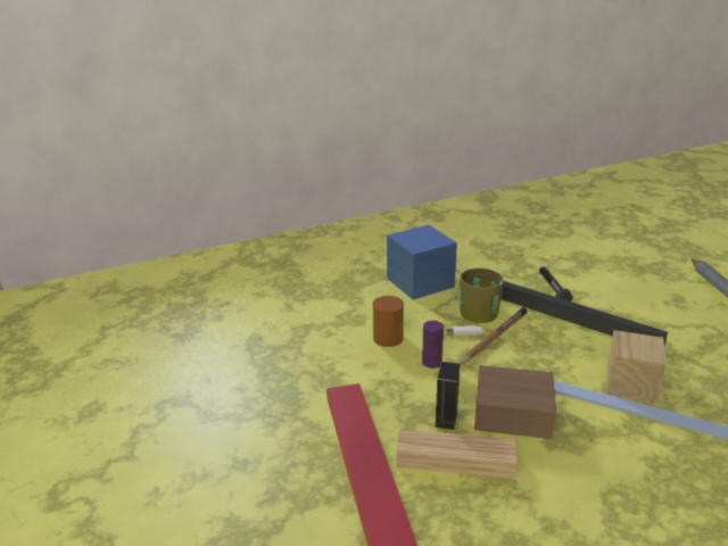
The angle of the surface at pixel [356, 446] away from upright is 90 degrees.
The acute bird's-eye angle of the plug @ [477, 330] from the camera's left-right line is 0 degrees.
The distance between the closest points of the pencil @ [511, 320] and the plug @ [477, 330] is 0.3in.
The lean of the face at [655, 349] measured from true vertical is 90 degrees.
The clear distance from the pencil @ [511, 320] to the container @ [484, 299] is 0.5in.
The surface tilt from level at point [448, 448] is 0 degrees.
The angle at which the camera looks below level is 28 degrees.
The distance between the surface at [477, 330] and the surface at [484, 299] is 1.3in.
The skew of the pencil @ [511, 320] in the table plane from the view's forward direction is 42 degrees.
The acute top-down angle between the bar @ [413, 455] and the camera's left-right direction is 9 degrees.
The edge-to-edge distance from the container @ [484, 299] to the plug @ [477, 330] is 0.6in.
